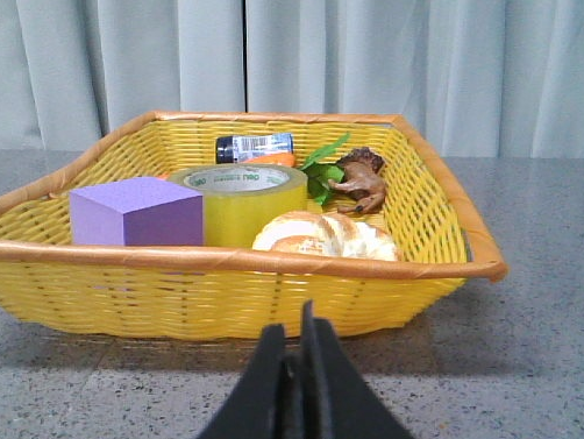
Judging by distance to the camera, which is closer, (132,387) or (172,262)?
(172,262)

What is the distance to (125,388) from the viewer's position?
11.40 inches

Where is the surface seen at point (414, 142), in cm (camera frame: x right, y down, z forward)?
(10.9, -6.8, 50.8)

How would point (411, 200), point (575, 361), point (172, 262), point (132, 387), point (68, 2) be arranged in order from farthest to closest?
point (68, 2) > point (411, 200) > point (575, 361) > point (132, 387) > point (172, 262)

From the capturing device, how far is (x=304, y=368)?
96 millimetres

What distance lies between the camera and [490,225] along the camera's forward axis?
513 millimetres

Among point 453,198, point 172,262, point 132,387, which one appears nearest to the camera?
point 172,262

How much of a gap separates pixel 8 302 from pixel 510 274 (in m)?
0.327

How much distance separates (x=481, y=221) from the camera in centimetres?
31.8

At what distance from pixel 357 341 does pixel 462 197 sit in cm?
11.1

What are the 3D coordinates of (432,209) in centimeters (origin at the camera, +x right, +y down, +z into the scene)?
(9.4, -0.7, 38.5)

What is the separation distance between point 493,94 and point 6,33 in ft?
2.076

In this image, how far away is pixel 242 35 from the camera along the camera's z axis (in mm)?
727

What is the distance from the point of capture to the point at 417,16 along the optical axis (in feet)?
2.376

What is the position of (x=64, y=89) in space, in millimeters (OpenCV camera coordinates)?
(-300, -172, 755)

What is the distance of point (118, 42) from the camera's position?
73.5 cm

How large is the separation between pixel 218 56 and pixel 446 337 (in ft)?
1.700

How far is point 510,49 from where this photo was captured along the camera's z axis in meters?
0.725

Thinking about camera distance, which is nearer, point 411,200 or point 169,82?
point 411,200

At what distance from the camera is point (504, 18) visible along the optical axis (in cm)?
70.2

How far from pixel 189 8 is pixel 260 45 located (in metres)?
0.100

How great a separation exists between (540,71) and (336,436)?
757 mm

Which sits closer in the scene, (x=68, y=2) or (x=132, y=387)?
(x=132, y=387)
